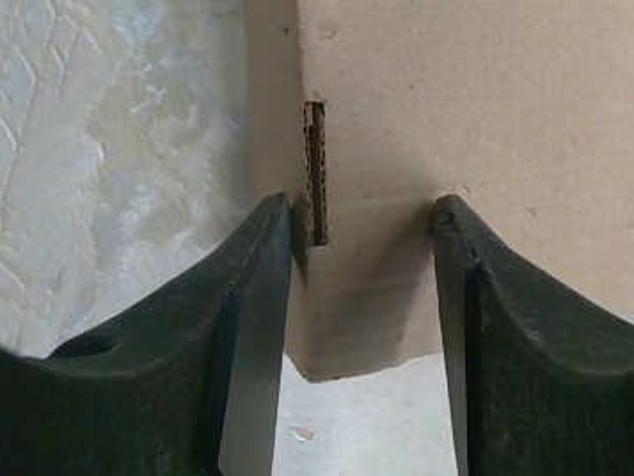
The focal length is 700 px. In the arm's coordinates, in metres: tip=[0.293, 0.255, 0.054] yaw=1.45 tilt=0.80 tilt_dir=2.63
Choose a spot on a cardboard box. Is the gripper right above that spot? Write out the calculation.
Cardboard box: pixel (608, 20)
Where the gripper would land: (359, 211)
Error right in the image ≈ 0.060 m
Error up in the image ≈ 0.040 m
Image right, in the arm's axes = (cos(yaw), sin(yaw)) = (cos(1.45), sin(1.45)) = (0.121, 0.993)
Image up, in the arm's axes = (-sin(yaw), cos(yaw)) = (-0.993, 0.121)
Move = error right · image right + error up · image up = 0.060 · (0.121, 0.993) + 0.040 · (-0.993, 0.121) = (-0.032, 0.064) m
Goal = tip + move = (0.293, 0.255) + (-0.032, 0.064) = (0.261, 0.319) m
Distance to move = √((-0.032)² + 0.064²) = 0.072 m
Lined up (within 0.02 m)? 0.072 ≥ 0.02, so no
